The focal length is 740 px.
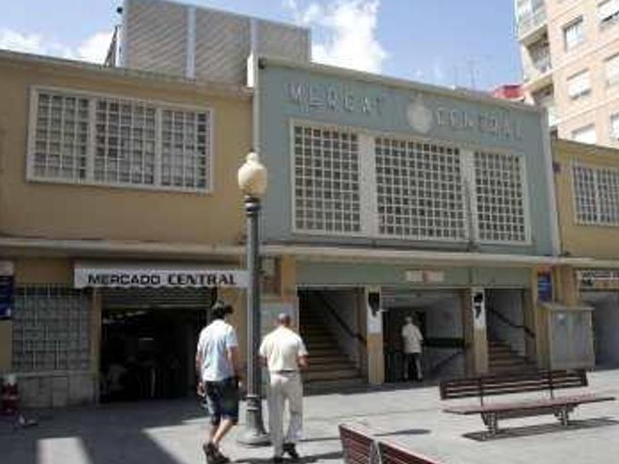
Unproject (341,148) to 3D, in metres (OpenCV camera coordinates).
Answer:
(0.76, -1.95, 17.22)

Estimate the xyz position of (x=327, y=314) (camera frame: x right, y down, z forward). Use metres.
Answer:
(0.47, 2.10, 18.74)

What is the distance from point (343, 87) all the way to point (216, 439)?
11.2 metres

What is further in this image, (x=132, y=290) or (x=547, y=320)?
(x=547, y=320)

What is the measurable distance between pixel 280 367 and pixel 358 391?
711 centimetres

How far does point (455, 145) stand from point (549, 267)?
14.4 ft

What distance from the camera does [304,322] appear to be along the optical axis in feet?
62.6

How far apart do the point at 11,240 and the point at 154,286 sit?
260cm

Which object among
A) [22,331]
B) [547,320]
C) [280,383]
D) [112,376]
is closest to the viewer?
[280,383]

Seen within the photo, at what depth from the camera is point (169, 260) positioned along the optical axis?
14.7 m

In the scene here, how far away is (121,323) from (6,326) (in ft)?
14.4

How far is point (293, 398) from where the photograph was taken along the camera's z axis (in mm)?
8568

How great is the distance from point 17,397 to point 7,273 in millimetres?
2248

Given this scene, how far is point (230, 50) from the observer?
811 inches

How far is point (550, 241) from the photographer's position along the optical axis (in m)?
20.1

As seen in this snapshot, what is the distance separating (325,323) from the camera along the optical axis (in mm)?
18761

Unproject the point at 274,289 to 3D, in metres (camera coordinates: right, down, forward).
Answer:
(-0.76, 1.23, 15.95)

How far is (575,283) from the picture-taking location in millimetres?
20456

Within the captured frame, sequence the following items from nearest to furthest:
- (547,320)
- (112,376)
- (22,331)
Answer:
(22,331)
(112,376)
(547,320)

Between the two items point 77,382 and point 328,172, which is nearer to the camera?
point 77,382

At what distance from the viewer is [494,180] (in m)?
19.4

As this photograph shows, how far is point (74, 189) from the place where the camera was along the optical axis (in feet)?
46.4

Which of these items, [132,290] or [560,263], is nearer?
[132,290]
